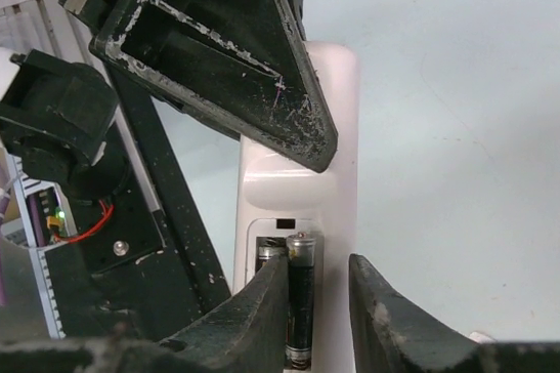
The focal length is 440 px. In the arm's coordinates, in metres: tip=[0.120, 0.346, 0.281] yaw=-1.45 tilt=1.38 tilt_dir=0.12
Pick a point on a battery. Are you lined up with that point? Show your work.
Battery: at (302, 241)
Where the gripper would land if it went straight down: (318, 273)
Offset right in the image: about -0.006 m
Offset up in the image: about 0.009 m
Image right, in the arm's axes = (cos(yaw), sin(yaw)) = (cos(-1.45), sin(-1.45)) = (0.121, -0.993)
Image up, in the arm's axes = (-sin(yaw), cos(yaw)) = (0.993, 0.121)
Move = offset right * image right + offset up * image up = -0.006 * (0.121, -0.993) + 0.009 * (0.993, 0.121) = (0.008, 0.007) m
Goal = tip + move = (0.120, 0.346) + (0.008, 0.007) = (0.128, 0.353) m
Distance to move = sqrt(0.008^2 + 0.007^2) = 0.011 m
Lined up (within 0.02 m)? 0.011 < 0.02, so yes
